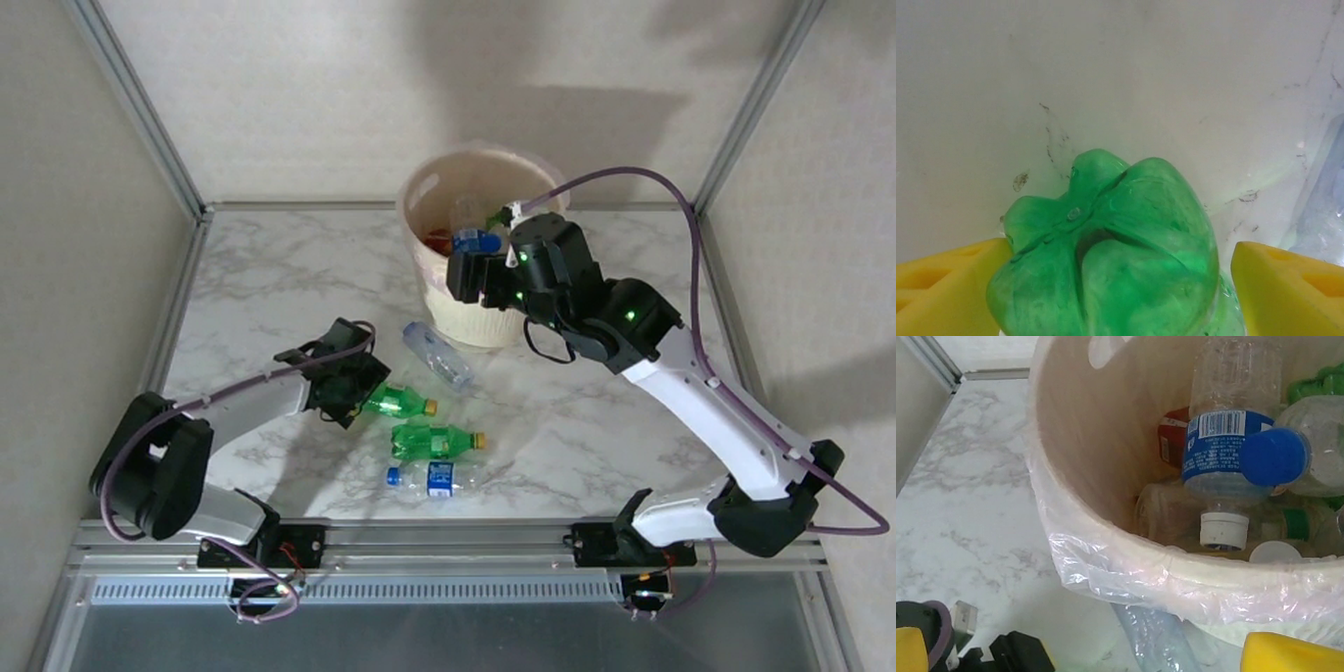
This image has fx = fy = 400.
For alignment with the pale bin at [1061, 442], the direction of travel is left.
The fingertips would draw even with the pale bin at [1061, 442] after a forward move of 18cm.
